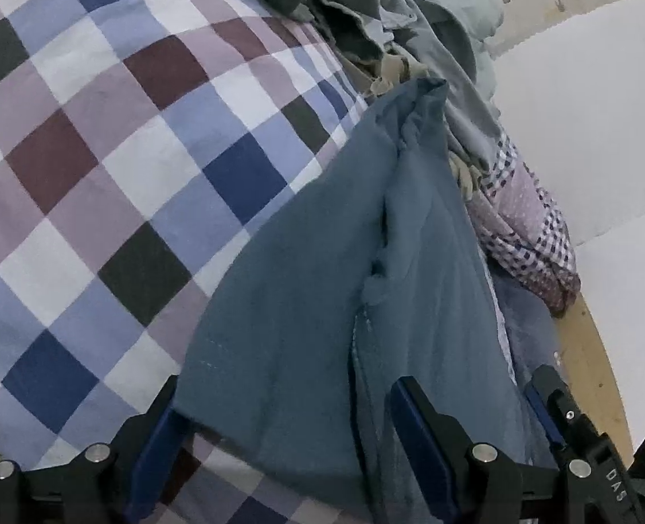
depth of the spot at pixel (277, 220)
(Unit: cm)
I'd estimate 12.1 centimetres.
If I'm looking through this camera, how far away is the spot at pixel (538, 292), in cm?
Depth: 117.0 centimetres.
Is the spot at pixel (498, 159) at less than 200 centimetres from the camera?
Yes.
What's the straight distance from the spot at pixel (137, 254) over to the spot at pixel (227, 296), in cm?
3.0 centimetres or so.
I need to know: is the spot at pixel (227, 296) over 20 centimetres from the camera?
No.
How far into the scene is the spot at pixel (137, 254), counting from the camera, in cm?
About 9.2 centimetres from the camera.
